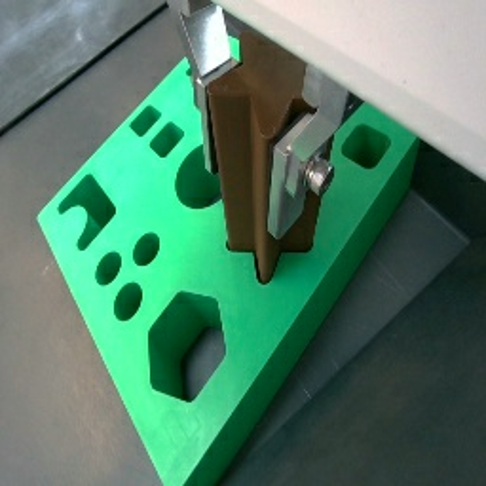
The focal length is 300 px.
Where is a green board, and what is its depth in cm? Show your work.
Pixel: (137, 236)
Edge pixels: (79, 172), (316, 326)
Size in the image = sqrt((316 - 79)^2 + (326 - 172)^2) = 283 px
Physical size: about 22.2 cm
Depth = focal length * physical size / size in the image = 300 * 22.2 / 283 = 23.5 cm
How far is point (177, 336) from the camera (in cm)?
21.3
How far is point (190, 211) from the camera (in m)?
0.219
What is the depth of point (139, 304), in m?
0.218
